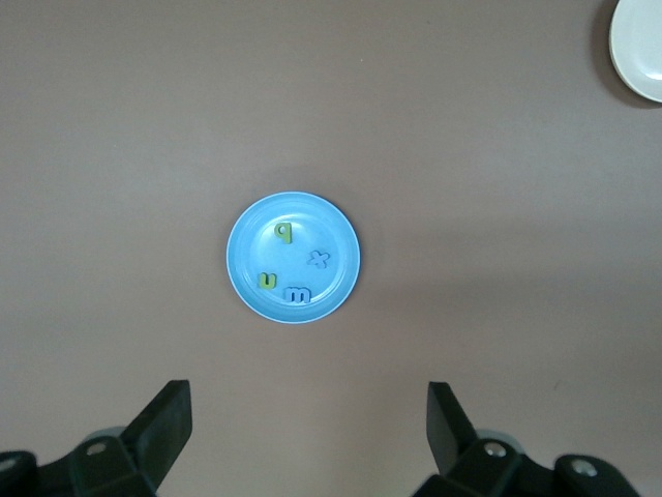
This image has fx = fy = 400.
[request] How far apart are the spot at pixel (50, 232) and the spot at pixel (528, 132) in real space, point to point?
[A] 38.3 cm
[B] 75.0 cm
[C] 19.5 cm
[reply] [B]
[request] how far away is the spot at pixel (166, 301) from the camera in this shot
[A] 122.2 cm
[B] 235.8 cm
[C] 63.4 cm
[D] 32.8 cm
[reply] [C]
[request] What's the depth of the spot at pixel (371, 111) in this frame?
[A] 59.6 cm
[B] 215.1 cm
[C] 113.3 cm
[D] 31.4 cm
[reply] [A]
